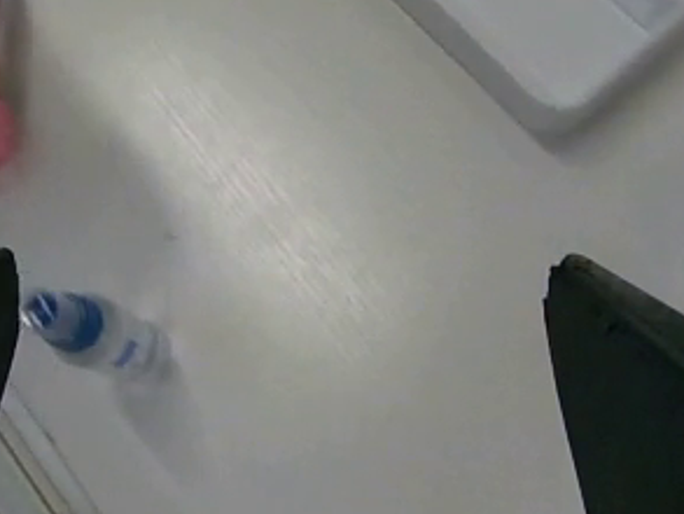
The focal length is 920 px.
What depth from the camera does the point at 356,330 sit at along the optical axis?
460 millimetres

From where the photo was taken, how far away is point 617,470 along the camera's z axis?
11.9cm

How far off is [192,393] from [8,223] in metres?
0.14

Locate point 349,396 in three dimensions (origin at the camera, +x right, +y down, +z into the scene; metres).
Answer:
(0.003, 0.066, 0.454)

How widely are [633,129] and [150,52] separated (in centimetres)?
26.4

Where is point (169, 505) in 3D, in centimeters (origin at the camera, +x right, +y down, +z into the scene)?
(-8.3, 11.7, 44.9)

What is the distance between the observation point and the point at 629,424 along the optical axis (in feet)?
0.37

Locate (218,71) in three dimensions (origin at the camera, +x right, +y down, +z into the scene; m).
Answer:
(-0.068, -0.103, 0.497)

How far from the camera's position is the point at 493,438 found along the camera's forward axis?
444 mm

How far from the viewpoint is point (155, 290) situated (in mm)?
473

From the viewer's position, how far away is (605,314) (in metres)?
0.12

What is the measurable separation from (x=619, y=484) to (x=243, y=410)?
1.151ft

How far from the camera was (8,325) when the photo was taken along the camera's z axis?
5.76 inches

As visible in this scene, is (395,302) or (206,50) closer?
(395,302)

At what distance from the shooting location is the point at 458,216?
468mm

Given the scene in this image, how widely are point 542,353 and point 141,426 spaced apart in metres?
0.20

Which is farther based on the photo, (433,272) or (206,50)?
(206,50)

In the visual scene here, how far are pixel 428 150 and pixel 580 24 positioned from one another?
4.23 inches

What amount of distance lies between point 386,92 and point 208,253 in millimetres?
127

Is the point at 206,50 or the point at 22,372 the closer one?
the point at 22,372

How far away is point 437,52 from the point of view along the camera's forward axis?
489 millimetres
